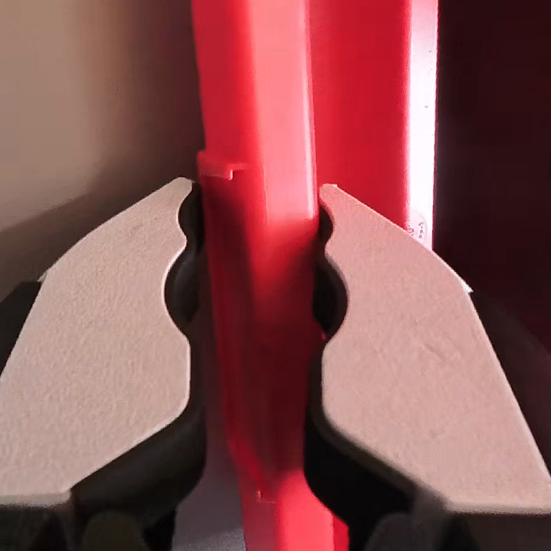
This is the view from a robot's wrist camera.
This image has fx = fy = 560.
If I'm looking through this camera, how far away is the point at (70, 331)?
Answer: It's about 3.3 in away.
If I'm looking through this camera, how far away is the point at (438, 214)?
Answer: It's about 7.0 in away.
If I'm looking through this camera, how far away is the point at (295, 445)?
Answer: It's about 5.1 in away.
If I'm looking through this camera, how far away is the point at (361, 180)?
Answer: It's about 6.7 in away.
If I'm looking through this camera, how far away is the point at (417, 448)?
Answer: It's about 2.8 in away.
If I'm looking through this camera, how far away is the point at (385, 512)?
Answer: It's about 2.8 in away.
